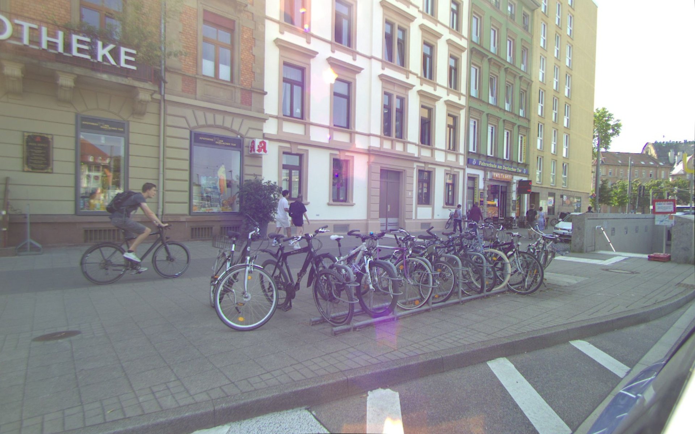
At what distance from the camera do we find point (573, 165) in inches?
1353

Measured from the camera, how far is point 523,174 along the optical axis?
91.5 ft

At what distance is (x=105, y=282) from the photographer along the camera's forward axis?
20.4ft

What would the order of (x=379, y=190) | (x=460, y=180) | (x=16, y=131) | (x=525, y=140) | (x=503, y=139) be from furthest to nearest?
(x=525, y=140) → (x=503, y=139) → (x=460, y=180) → (x=379, y=190) → (x=16, y=131)

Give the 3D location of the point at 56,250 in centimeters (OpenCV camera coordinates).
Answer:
(-739, 95, 927)

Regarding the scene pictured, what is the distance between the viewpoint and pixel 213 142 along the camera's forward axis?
12395 mm

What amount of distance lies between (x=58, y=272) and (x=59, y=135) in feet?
16.1

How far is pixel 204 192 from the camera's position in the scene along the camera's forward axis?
41.6 feet

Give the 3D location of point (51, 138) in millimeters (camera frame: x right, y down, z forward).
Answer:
(-7825, -1922, 9663)

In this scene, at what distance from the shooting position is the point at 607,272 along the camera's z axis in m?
8.32

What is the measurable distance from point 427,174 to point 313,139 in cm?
835

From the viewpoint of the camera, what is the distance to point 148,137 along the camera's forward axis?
11.2m

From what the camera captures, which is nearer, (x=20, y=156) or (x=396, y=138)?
(x=20, y=156)

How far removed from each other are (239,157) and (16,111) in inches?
237

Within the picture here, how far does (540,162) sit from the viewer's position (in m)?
29.9

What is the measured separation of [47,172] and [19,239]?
180 centimetres

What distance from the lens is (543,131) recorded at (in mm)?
30381

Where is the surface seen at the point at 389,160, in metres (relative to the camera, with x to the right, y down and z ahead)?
(2.34, -2.52, 18.05)

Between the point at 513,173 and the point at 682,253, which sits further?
the point at 513,173

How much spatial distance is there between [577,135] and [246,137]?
3434 cm

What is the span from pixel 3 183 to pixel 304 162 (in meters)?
9.22

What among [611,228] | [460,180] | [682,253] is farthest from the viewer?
[460,180]

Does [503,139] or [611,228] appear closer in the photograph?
[611,228]
